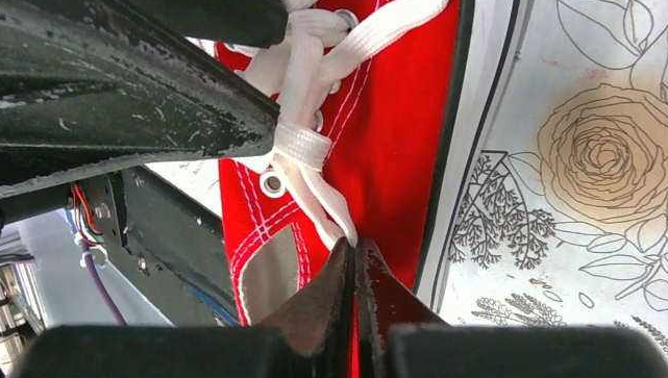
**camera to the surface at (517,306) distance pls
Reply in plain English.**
About 15.3 cm from the camera.

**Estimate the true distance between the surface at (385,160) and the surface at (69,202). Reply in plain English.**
Straight line: 38.4 cm.

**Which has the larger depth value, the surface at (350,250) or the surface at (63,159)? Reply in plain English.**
The surface at (350,250) is the more distant one.

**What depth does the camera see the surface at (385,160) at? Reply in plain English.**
Maybe 13.0 cm.

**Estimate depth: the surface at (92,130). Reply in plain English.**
9.4 cm or so.

